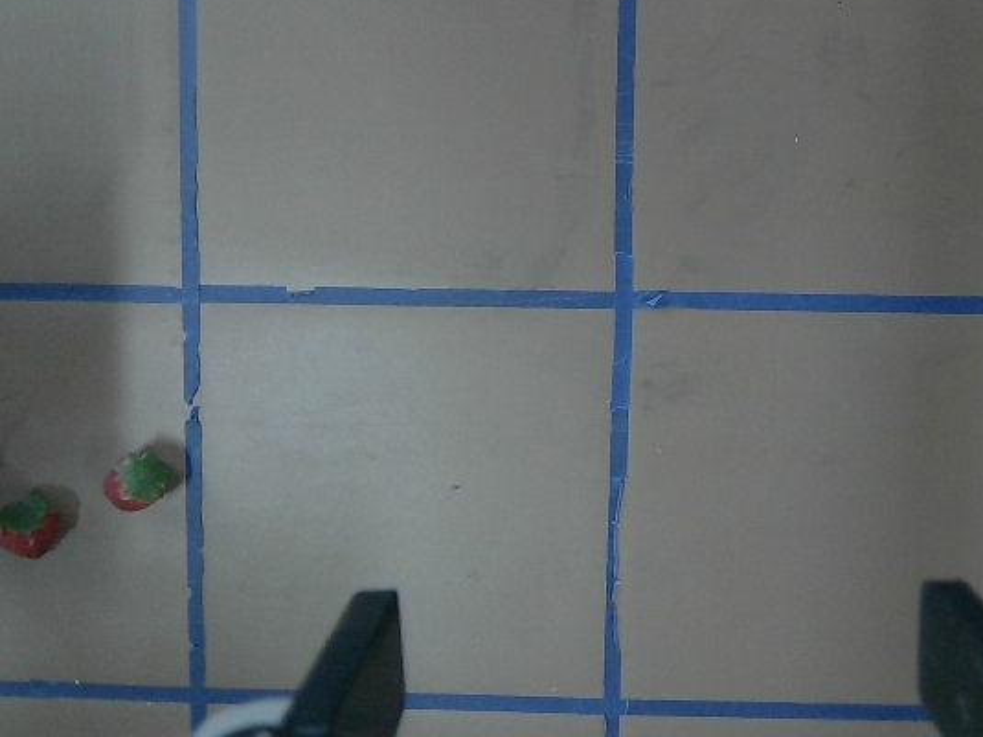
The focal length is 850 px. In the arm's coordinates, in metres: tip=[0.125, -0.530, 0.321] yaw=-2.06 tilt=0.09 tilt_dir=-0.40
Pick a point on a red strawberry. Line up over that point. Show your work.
Red strawberry: pixel (30, 521)
Going straight down, the gripper lands at: (623, 391)
Gap right in the image ≈ -0.329 m
Gap up in the image ≈ -0.064 m
Image right, in the arm's axes = (cos(yaw), sin(yaw)) = (cos(-2.06), sin(-2.06)) = (-0.470, -0.883)
Image up, in the arm's axes = (-sin(yaw), cos(yaw)) = (0.883, -0.470)
Move = gap right × image right + gap up × image up = -0.329 × (-0.470, -0.883) + (-0.064) × (0.883, -0.470) = (0.098, 0.321) m
Target = tip + move = (0.125, -0.530) + (0.098, 0.321) = (0.223, -0.209) m
Length of the move = √(0.098² + 0.321²) = 0.336 m
Already lined up (within 0.02 m)? 0.336 ≥ 0.02, so no
